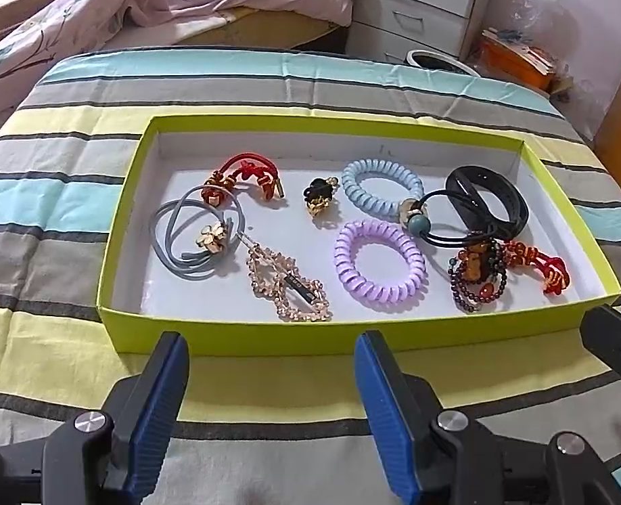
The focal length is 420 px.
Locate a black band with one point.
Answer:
(490,195)

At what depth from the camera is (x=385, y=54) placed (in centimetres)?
125.5

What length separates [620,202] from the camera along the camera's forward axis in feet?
1.038

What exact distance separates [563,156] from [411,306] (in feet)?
0.906

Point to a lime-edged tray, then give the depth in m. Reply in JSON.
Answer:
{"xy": [442, 337], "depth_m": 0.184}

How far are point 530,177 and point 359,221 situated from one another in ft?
0.506

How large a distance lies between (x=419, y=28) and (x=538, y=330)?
121.4cm

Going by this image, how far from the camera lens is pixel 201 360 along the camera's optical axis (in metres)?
0.175

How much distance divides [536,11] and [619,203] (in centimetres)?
134.3

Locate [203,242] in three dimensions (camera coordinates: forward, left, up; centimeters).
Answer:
(20.2, 5.3, 0.5)

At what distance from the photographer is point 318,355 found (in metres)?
0.186

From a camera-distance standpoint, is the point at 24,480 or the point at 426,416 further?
the point at 426,416

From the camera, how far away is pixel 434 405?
88mm

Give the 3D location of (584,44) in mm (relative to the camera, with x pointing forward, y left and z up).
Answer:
(1195, -1080, 772)

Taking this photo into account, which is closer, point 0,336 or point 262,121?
point 0,336

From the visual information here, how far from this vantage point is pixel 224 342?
0.548 feet

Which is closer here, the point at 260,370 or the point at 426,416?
the point at 426,416

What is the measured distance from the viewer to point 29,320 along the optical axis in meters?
0.167

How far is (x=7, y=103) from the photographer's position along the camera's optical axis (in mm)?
478
